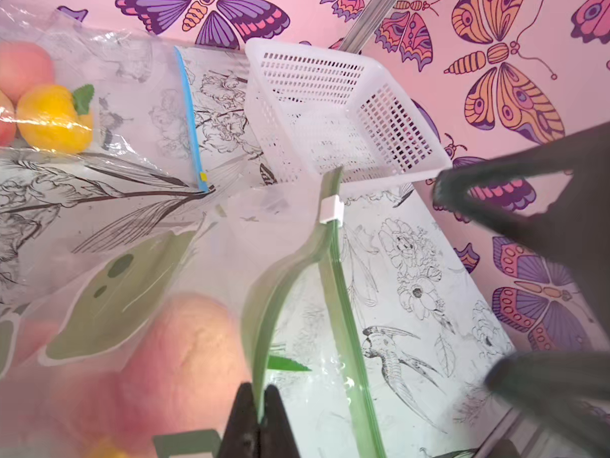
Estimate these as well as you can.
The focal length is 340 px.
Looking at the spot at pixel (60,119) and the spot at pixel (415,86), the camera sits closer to the spot at pixel (60,119).
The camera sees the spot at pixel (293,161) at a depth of 45.8 cm.
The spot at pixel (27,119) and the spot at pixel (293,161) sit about 30.2 cm from each other.
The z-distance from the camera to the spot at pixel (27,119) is 29.6 cm.
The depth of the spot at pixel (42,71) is 32.2 cm.
